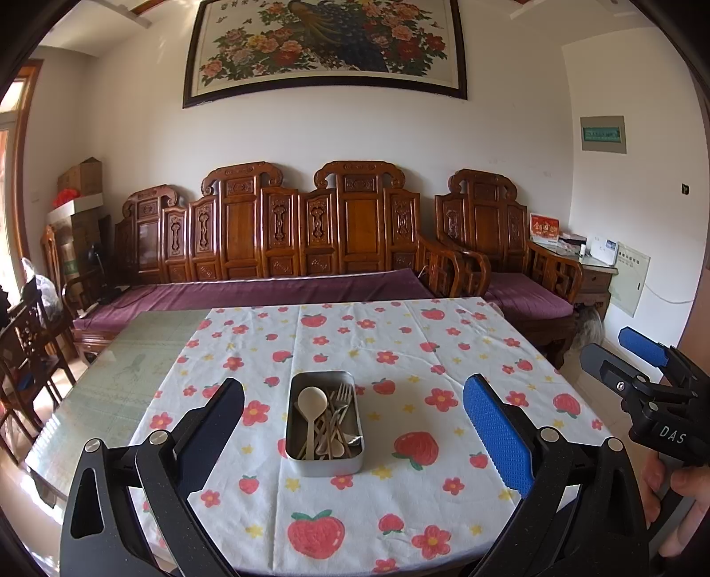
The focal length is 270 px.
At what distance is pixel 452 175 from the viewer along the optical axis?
1.490 m

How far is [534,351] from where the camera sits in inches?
25.75

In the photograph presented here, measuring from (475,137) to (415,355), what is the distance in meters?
1.529

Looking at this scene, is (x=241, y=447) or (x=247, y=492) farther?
(x=241, y=447)

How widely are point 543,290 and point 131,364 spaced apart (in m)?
1.886

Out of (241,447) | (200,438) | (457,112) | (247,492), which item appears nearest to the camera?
(200,438)

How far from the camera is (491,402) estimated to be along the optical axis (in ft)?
0.289

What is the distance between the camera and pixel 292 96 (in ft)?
4.055

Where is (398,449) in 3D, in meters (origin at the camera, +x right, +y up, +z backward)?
(0.075, -0.254, -0.418)

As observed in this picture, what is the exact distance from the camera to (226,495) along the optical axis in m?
0.314

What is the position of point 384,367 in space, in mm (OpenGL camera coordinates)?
(71, -154, -627)

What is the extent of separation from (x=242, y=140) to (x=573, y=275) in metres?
2.080

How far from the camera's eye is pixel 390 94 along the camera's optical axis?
4.169ft

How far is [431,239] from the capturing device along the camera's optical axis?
1462 millimetres

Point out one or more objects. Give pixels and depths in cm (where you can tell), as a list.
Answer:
- fork [343,395]: 52.1 cm
- armchair [510,275]: 150.5 cm
- grey metal tin [326,462]: 34.7 cm
- strawberry-print tablecloth [400,346]: 70.1 cm
- bare glass tabletop [120,377]
- pale spoon [312,400]: 48.5 cm

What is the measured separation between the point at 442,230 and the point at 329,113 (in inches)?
38.30

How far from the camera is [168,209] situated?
137.6 cm

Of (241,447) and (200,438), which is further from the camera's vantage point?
(241,447)
